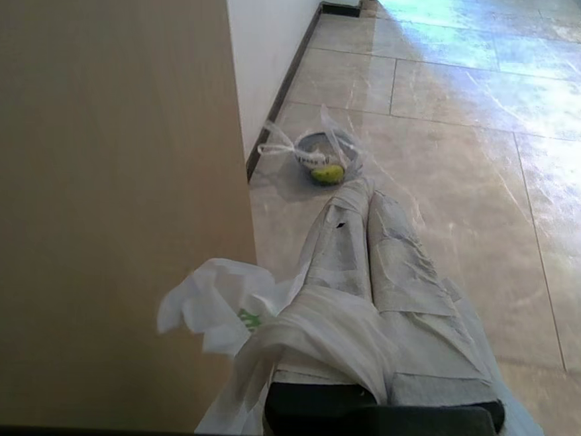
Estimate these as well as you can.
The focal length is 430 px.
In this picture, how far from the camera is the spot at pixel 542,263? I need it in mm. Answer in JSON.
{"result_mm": 977}
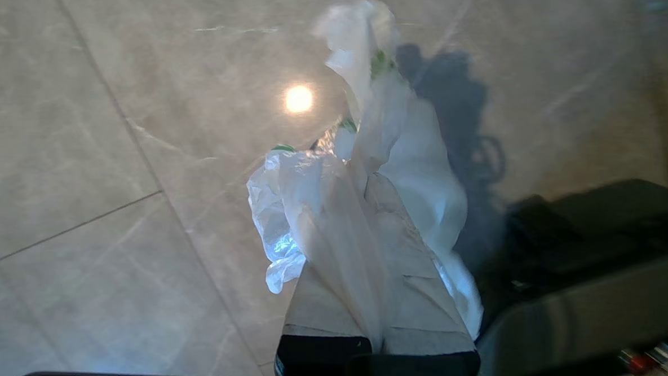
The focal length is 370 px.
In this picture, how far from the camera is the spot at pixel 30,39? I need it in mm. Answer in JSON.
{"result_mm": 600}
